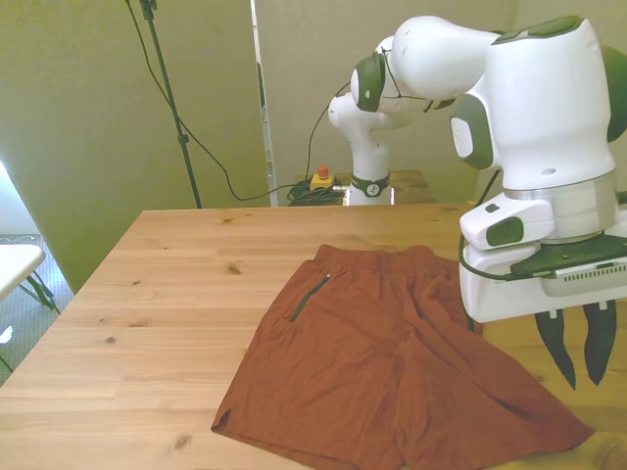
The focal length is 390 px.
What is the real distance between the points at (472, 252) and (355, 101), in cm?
48.7
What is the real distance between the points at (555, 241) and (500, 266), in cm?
5.1
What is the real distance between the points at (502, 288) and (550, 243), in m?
0.058
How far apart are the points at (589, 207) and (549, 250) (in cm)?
5.1
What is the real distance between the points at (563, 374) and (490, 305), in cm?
11.9
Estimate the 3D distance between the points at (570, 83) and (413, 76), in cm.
31.5
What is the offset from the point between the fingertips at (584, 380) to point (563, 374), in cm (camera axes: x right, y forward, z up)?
-1.8, 0.5, 0.4
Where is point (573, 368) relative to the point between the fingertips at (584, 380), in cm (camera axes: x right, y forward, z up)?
-1.9, -1.2, 1.6
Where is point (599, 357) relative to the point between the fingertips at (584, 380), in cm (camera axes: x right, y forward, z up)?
0.1, -2.0, 2.9
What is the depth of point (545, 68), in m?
0.297
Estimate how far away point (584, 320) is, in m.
0.387
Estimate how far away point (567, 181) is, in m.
0.322
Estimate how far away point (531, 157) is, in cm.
32.5
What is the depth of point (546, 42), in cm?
29.5
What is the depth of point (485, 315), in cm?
38.0
